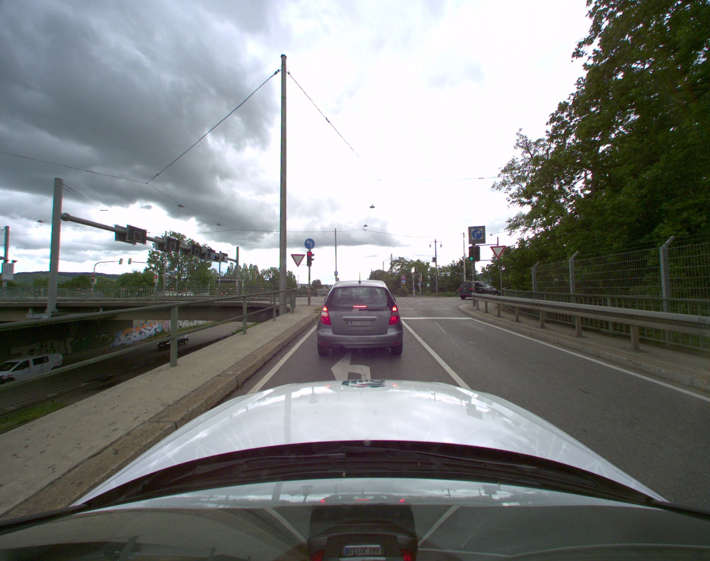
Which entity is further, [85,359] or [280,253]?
[85,359]

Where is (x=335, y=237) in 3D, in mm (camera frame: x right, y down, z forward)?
(-4226, -7157, 46919)

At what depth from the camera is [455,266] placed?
1968 inches

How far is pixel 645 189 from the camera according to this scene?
26.7 feet

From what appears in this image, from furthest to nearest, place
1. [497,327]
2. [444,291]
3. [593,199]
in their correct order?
[444,291] > [593,199] > [497,327]

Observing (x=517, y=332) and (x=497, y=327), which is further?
(x=497, y=327)

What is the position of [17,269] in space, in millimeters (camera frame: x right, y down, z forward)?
(-50983, -1400, 39562)

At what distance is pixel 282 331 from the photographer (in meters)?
7.15

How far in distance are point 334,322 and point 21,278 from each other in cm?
6041

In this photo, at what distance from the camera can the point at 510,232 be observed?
65.4ft

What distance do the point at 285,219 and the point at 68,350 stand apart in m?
37.3

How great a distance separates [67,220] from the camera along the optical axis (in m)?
17.4

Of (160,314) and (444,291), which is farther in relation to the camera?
(444,291)

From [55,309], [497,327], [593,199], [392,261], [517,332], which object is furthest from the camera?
[392,261]

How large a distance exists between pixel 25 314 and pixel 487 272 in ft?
191

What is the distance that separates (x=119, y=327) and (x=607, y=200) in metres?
51.9

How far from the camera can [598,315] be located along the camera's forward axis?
590cm

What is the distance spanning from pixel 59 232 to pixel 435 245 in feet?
98.8

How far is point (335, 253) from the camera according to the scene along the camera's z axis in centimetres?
4665

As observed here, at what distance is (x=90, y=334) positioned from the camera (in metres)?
33.2

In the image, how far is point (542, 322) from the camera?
7980mm

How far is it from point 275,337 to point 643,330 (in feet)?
26.7

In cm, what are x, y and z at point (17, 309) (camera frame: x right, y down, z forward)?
(-2344, 208, 1818)
